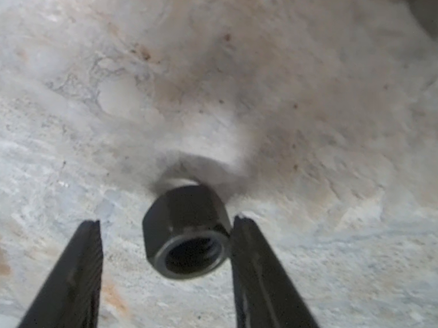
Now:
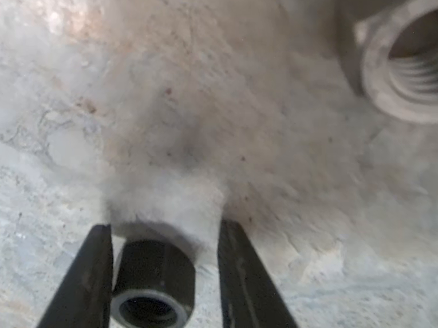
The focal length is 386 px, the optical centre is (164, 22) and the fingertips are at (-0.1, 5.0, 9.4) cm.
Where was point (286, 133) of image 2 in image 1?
[342, 80]
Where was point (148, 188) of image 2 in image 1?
[195, 136]
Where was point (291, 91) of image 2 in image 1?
[352, 38]
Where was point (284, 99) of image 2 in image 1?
[345, 45]
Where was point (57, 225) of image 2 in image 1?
[101, 173]
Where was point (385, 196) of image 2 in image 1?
[432, 143]
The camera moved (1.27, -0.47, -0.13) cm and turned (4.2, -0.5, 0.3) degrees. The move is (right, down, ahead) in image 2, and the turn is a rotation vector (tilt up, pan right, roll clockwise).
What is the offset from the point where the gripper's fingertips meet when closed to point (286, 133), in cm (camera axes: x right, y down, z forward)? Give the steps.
Same point in image 1: (342, 80)
Lens distortion: small
With the camera's turn undone = (342, 80) rotated by (-4.2, 0.5, -0.3) degrees = (349, 109)
Parallax in x = 349 - 286 = 63 px
Pixels from centre = 349 - 164 = 185 px
Depth = (focal length · move right - pixels from centre · move ahead) / parallax = (386 · 1.27 - 185 · (-0.13)) / 63 = (490.22 - (-24.05)) / 63 = 514.27 / 63 = 8.2 cm
Right of the camera = (x - centre x) · depth / focal length = (286 - 164) · 8.2 / 386 = 2.6 cm
Down from the camera = (y - centre y) · depth / focal length = (133 - 22) · 8.2 / 386 = 2.4 cm
From the fingertips = (right, down, depth) - fingertips = (2.6, 2.4, 8.2) - (-0.1, 5.0, 9.4) = (2.7, -2.6, -1.2) cm
If I closed now, would that point be between the fingertips? no
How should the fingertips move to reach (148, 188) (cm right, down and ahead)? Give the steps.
Same point in image 1: (195, 136)
Lens distortion: small
With the camera's turn undone = (195, 136) rotated by (-4.2, 0.5, -0.3) degrees = (200, 167)
Parallax in x = 200 - 148 = 52 px
Pixels from centre = 200 - 164 = 36 px
Depth = (focal length · move right - pixels from centre · move ahead) / parallax = (386 · 1.27 - 36 · (-0.13)) / 52 = (490.22 - (-4.68)) / 52 = 494.9 / 52 = 9.5 cm
Right of the camera ≈ -0.4 cm
Down from the camera ≈ 3.8 cm
From the fingertips = (right, down, depth) - fingertips = (-0.4, 3.8, 9.5) - (-0.1, 5.0, 9.4) = (-0.3, -1.2, 0.1) cm
If I closed now, would that point be between the fingertips? maybe
